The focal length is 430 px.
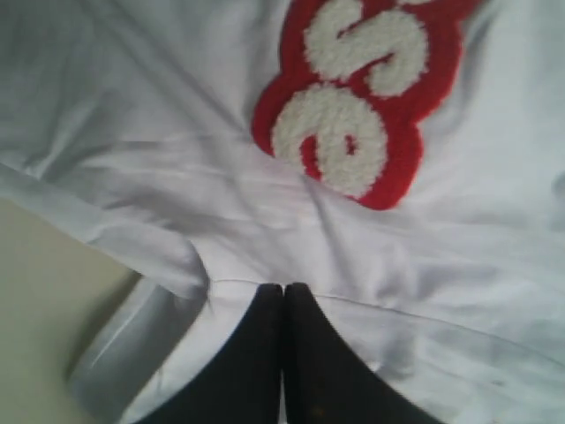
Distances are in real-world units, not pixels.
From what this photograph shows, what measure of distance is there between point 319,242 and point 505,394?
0.099 m

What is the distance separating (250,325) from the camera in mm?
92

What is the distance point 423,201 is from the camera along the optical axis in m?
0.185

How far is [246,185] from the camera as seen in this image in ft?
0.640

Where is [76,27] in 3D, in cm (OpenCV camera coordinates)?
(-9.8, -8.0, 21.0)

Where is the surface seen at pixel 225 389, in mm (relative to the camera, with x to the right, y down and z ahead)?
(-9, 31, 69)

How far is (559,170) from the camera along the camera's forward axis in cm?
18.3

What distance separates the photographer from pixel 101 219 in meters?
0.199

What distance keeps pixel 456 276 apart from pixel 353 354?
11.9 centimetres

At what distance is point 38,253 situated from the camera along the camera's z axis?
0.678 feet

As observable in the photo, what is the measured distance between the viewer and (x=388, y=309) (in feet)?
0.621

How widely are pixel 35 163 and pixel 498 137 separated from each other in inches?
8.19

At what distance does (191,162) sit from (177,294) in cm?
6.0

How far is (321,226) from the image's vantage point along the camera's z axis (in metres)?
0.191

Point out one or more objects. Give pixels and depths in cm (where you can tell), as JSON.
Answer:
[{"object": "letters", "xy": [353, 115]}, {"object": "folded sleeve", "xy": [132, 340], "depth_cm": 19.9}]
